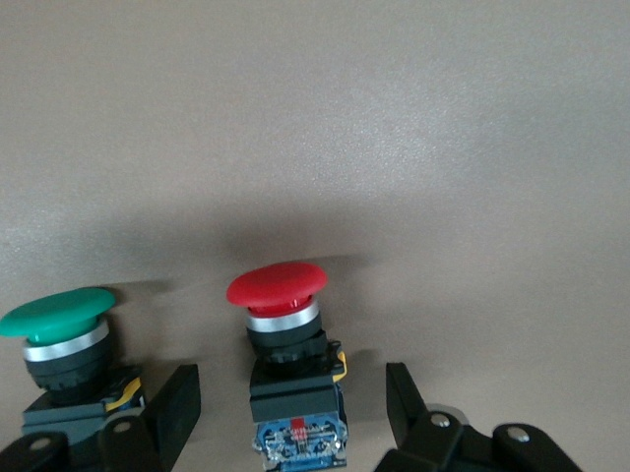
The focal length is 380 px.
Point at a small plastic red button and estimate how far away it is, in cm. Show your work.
Location: (274, 290)
Endpoints: (232, 303), (326, 276)
Apparent size = √((326 − 232)² + (303 − 276)²) = 98 px
Real size ≈ 3.7 cm
Depth = focal length × real size ÷ apparent size = 380 × 3.7 ÷ 98 = 14.3 cm
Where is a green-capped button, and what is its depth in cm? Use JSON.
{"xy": [55, 319], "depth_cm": 14.1}
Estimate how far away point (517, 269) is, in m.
0.17
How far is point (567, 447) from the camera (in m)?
0.18
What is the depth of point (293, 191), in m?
0.16
